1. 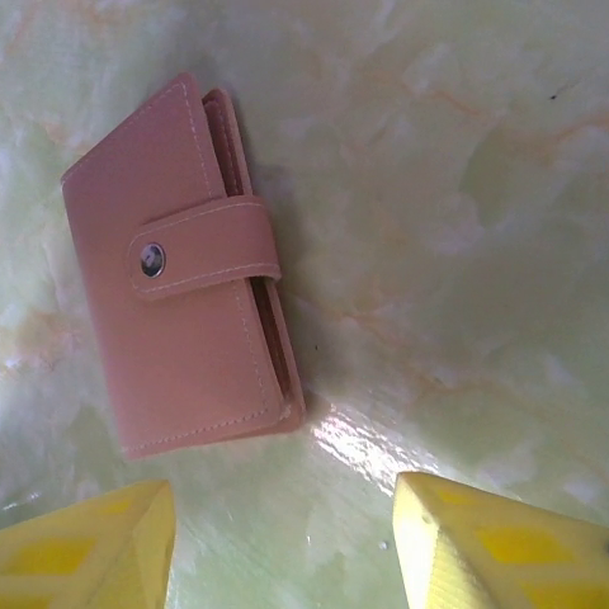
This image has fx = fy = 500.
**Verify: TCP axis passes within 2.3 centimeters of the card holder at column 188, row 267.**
No.

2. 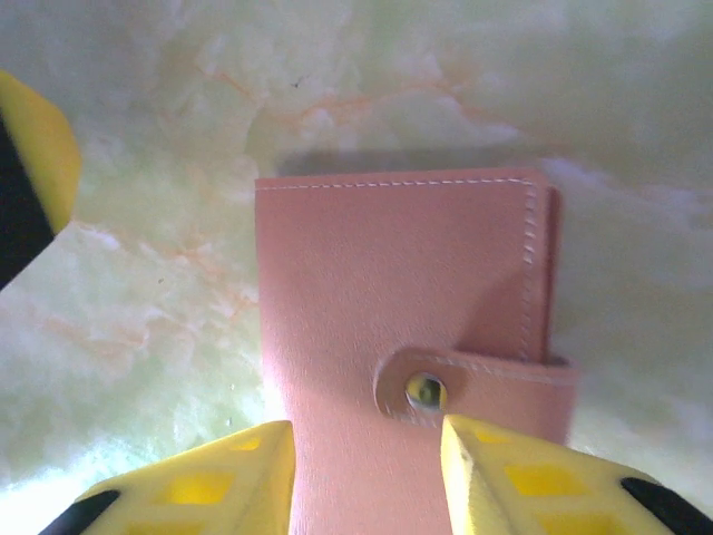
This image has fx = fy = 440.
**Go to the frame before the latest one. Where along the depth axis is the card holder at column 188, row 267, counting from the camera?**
Its depth is about 13.5 centimeters.

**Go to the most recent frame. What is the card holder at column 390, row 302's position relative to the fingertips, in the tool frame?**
0.6 centimeters right, 1.7 centimeters up and 2.9 centimeters forward, relative to the hand.

